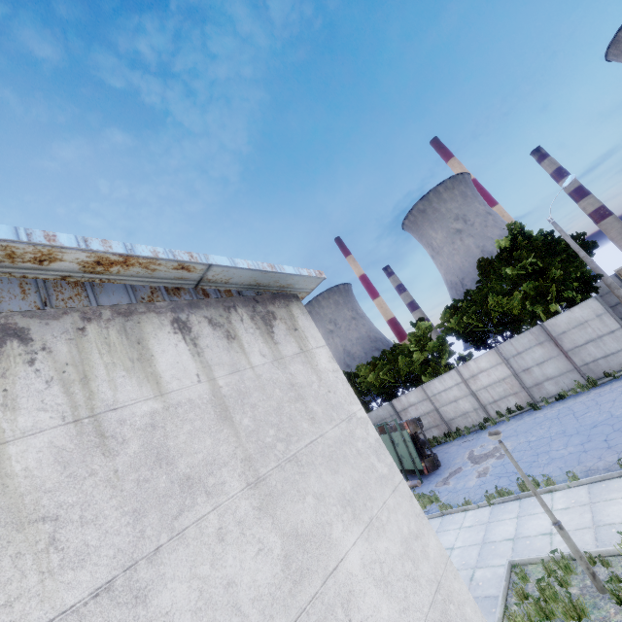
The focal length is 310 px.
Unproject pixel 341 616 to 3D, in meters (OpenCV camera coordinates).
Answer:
(0.35, 3.49, 3.55)

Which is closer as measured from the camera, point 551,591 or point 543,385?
point 551,591

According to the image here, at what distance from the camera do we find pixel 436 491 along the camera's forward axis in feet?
46.7

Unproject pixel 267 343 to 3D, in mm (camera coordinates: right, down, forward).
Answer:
(-733, 552, 5270)

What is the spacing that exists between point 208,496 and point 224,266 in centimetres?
306

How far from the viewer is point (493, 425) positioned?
1856 centimetres

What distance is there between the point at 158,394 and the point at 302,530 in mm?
2419

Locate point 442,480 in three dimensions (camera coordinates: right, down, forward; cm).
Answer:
(643, 828, 1518)

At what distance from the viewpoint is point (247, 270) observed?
516 centimetres

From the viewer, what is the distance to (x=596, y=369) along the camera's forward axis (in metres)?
16.3

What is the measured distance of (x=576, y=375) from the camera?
16.9 meters

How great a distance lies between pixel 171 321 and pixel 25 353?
155 centimetres

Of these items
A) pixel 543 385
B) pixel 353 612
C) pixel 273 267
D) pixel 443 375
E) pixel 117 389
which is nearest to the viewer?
pixel 117 389

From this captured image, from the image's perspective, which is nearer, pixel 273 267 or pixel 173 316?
pixel 173 316

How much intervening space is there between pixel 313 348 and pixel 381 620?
152 inches

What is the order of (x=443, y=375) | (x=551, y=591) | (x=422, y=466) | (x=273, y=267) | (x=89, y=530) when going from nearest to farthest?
(x=89, y=530), (x=273, y=267), (x=551, y=591), (x=422, y=466), (x=443, y=375)

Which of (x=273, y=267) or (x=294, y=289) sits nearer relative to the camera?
(x=273, y=267)

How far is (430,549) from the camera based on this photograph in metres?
4.97

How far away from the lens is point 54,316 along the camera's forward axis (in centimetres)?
342

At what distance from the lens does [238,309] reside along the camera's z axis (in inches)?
208

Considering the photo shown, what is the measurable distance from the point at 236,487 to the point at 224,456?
370 millimetres

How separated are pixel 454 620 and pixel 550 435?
12.2 metres

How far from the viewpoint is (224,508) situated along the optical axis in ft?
11.2
